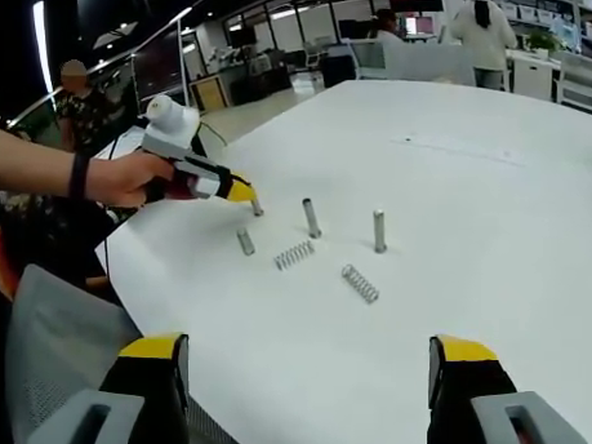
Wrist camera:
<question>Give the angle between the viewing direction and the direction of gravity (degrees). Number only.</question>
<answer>53</answer>
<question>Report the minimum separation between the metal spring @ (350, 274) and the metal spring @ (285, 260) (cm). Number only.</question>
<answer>5.8</answer>
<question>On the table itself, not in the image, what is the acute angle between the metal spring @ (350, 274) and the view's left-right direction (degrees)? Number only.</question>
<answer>62</answer>
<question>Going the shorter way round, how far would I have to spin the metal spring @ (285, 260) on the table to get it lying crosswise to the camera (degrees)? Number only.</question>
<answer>25</answer>
